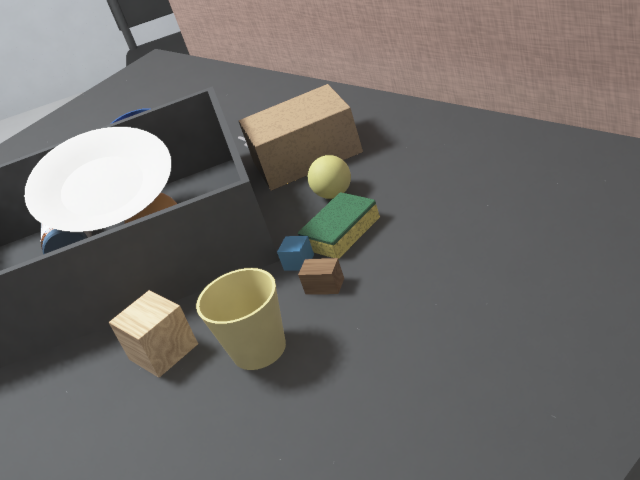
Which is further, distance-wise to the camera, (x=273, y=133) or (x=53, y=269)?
(x=273, y=133)

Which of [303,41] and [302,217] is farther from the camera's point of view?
[303,41]

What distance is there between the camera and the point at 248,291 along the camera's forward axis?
946 mm

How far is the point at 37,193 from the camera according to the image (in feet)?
3.739

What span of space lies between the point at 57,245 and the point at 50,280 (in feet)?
0.507

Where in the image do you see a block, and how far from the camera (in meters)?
(321, 276), 0.978 meters

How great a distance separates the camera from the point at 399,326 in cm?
91.7

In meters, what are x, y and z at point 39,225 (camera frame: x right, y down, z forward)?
(-0.416, -0.021, 1.287)

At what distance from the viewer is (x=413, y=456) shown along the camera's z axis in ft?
2.546

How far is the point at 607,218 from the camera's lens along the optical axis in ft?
3.169

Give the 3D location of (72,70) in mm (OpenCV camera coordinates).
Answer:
(-1129, -773, 3964)

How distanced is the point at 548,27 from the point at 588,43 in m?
0.061

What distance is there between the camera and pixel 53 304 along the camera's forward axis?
102.4 centimetres

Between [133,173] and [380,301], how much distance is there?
15.99 inches

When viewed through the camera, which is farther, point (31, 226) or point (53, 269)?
point (31, 226)

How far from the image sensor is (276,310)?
901 millimetres

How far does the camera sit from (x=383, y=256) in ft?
3.351

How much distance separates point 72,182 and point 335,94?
1.252 ft
